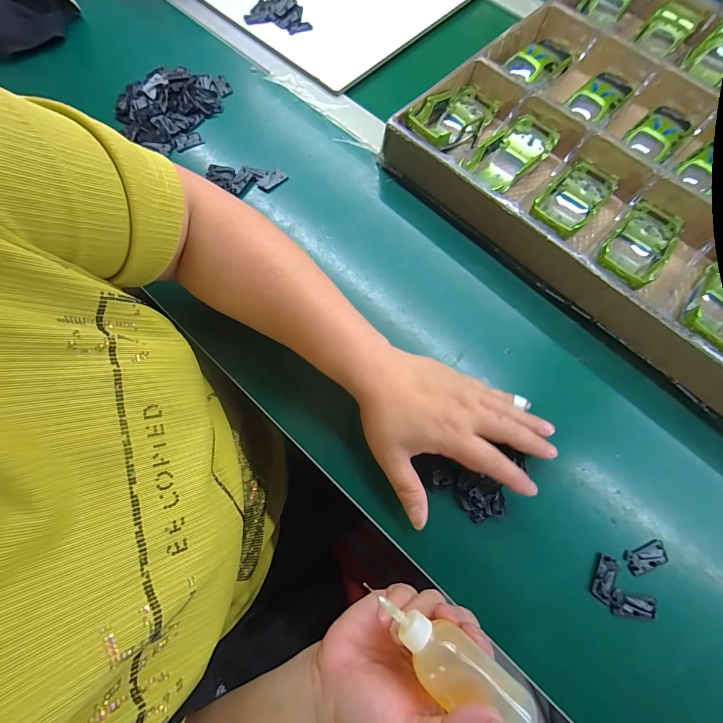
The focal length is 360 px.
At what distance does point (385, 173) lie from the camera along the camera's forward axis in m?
0.424

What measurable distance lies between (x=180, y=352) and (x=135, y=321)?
37 millimetres

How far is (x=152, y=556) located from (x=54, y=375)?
0.110 meters

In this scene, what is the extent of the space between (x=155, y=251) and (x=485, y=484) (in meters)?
0.313

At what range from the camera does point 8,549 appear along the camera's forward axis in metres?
0.156

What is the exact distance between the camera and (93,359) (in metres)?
0.200

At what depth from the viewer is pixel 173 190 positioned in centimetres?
24.4

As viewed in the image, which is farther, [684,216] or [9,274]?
[684,216]

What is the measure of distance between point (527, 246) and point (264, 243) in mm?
257

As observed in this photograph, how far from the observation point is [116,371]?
0.688ft

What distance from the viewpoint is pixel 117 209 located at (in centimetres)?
21.6

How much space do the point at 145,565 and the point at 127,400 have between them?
92 mm

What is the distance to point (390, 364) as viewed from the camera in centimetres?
29.2

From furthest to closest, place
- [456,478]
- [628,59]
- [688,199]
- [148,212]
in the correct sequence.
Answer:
[628,59], [688,199], [456,478], [148,212]

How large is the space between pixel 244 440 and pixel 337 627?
0.652 feet

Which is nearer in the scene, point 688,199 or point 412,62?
point 688,199

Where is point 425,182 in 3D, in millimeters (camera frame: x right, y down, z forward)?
(70, -198, 398)

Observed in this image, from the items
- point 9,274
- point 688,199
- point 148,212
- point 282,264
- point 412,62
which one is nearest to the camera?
point 9,274

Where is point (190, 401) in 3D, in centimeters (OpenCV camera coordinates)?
(-11.7, 2.8, 24.7)

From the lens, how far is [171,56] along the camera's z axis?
0.503m

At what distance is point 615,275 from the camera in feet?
1.080

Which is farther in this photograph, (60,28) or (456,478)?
(60,28)

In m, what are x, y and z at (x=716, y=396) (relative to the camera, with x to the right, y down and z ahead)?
(0.316, 0.031, 0.321)
